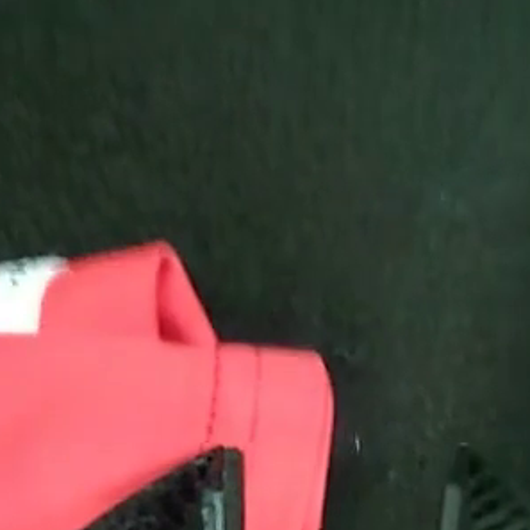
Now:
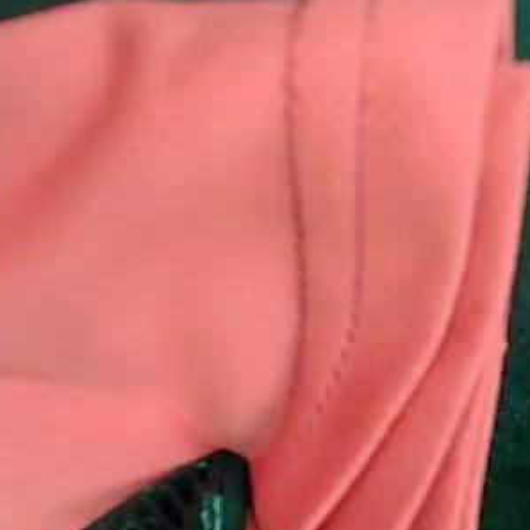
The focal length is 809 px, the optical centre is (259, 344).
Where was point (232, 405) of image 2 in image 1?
hidden
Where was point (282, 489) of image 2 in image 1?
out of view
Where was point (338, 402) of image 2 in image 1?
hidden
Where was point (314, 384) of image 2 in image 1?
hidden
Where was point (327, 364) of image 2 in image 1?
hidden
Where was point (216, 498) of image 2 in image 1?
moved
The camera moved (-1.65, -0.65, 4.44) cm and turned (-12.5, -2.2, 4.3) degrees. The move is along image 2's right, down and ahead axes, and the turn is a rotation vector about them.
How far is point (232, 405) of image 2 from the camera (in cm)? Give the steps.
Same point in image 1: hidden, so can't triangulate
Estimated depth: about 11.4 cm
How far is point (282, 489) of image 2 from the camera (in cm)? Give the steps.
Same point in image 1: out of view, so can't triangulate
Estimated depth: about 11.7 cm
